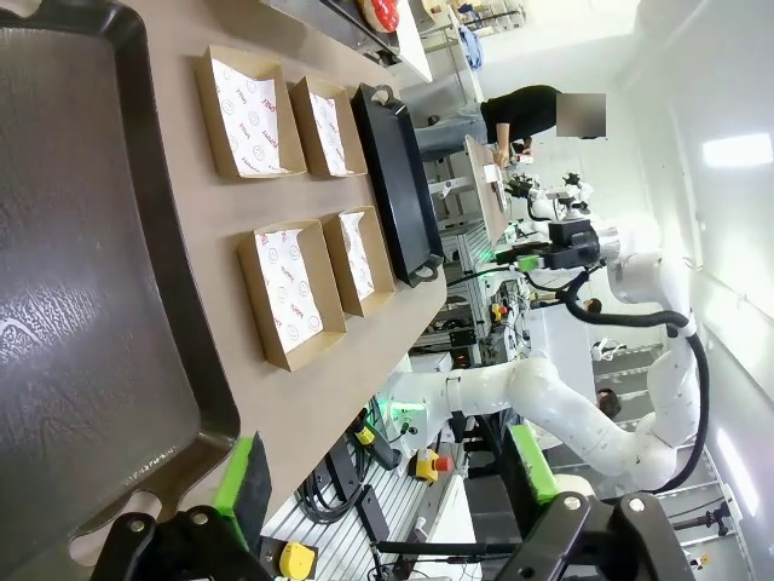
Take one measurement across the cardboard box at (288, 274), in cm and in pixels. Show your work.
True size: about 15.4 cm
Opposite edges: (276, 224), (310, 361)
Apparent size = sqrt((310 - 276)^2 + (361 - 224)^2) = 141 px
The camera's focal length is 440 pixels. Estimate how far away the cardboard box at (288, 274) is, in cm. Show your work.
Depth = focal length * true size / apparent size = 440 * 15.4 / 141 = 48.1 cm
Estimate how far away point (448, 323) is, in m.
2.666
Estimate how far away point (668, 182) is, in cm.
369.3
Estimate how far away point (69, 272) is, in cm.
23.9
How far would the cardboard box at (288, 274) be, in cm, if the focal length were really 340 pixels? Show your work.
Depth = focal length * true size / apparent size = 340 * 15.4 / 141 = 37.1 cm
